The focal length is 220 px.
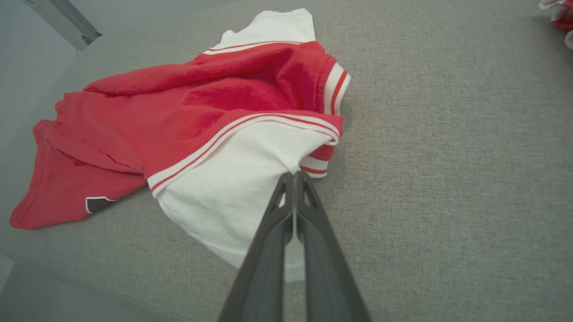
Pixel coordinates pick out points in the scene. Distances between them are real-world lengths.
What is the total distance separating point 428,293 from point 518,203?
92 mm

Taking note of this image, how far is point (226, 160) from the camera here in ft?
0.471

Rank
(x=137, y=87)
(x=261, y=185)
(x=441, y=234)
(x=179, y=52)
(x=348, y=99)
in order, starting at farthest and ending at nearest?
1. (x=179, y=52)
2. (x=137, y=87)
3. (x=348, y=99)
4. (x=441, y=234)
5. (x=261, y=185)

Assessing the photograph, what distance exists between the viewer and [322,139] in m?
0.137

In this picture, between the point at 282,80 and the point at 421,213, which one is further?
the point at 282,80

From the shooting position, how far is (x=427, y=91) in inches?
8.01

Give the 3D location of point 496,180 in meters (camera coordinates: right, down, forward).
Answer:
(0.157, 0.015, 0.160)

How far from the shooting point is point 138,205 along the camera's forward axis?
0.231 m

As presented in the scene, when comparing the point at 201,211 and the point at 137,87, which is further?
the point at 137,87

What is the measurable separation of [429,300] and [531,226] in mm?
87

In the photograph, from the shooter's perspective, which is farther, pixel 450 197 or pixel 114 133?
pixel 114 133

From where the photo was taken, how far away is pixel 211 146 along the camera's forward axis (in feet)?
0.502

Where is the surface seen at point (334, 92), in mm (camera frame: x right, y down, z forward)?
(37, -53, 171)

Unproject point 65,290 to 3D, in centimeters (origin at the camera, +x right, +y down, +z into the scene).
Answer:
(-25.3, 14.9, 23.7)

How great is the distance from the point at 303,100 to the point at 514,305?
0.677 ft

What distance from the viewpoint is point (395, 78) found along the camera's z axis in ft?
0.714

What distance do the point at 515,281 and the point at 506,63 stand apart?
19.4 centimetres

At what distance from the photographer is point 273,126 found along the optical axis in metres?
0.141

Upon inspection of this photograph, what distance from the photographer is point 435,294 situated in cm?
14.6

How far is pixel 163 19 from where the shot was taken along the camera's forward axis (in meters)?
0.431

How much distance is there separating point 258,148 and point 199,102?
10.8 cm

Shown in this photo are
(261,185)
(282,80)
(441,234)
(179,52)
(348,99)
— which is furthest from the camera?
(179,52)

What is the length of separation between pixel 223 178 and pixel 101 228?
7.99 inches
